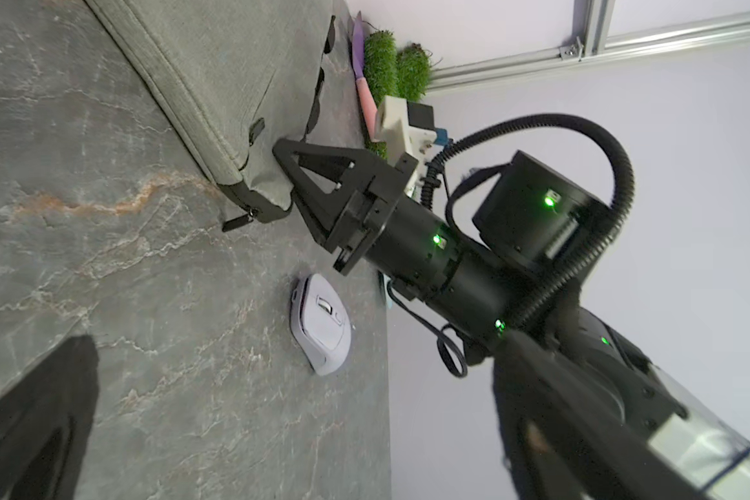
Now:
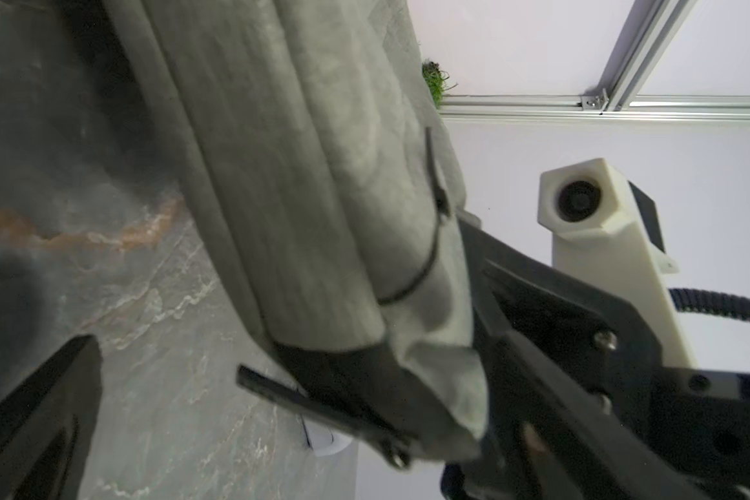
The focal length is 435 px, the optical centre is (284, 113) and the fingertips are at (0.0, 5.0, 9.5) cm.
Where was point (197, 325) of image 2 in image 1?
[180, 261]
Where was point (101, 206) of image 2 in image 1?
[100, 191]
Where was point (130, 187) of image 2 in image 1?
[117, 180]
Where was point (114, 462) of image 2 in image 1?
[130, 329]
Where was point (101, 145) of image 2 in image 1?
[95, 159]
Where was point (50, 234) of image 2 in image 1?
[73, 206]
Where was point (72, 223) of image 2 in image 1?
[85, 200]
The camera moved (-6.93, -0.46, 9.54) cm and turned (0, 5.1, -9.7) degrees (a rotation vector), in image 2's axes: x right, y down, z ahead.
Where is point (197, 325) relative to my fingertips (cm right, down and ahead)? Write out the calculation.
Same point in image 1: (180, 261)
Lens distortion: small
Corrected for the turn = (180, 261) rotated by (0, -5.1, 9.7) degrees = (114, 242)
Disparity in x = 114 − 197 = -83 px
Pixels from centre = 114 − 284 = -170 px
Depth = (focal length × move right − pixels from centre × move ahead) ÷ disparity = (435 × (-6.93) − (-170) × 9.54) ÷ (-83) = (-3014.55 − (-1621.8)) ÷ (-83) = -1392.75 ÷ (-83) = 16.8 cm
Right of the camera ≈ -3.3 cm
Down from the camera ≈ 7.6 cm
From the fingertips = (right, down, depth) − fingertips = (-3.3, 7.6, 16.8) − (0.0, 5.0, 9.5) = (-3.3, 2.6, 7.3) cm
Between the fingers? no
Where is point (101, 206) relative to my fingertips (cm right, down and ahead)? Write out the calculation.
Same point in image 1: (100, 191)
Lens distortion: small
Corrected for the turn = (100, 191) rotated by (0, -5.1, 9.7) degrees = (41, 158)
Disparity in x = 41 − 101 = -60 px
Pixels from centre = 41 − 284 = -243 px
Depth = (focal length × move right − pixels from centre × move ahead) ÷ disparity = (435 × (-6.93) − (-243) × 9.54) ÷ (-60) = (-3014.55 − (-2318.22)) ÷ (-60) = -696.33 ÷ (-60) = 11.6 cm
Right of the camera ≈ -4.8 cm
Down from the camera ≈ 2.3 cm
From the fingertips = (right, down, depth) − fingertips = (-4.8, 2.3, 11.6) − (0.0, 5.0, 9.5) = (-4.8, -2.7, 2.1) cm
Between the fingers? no
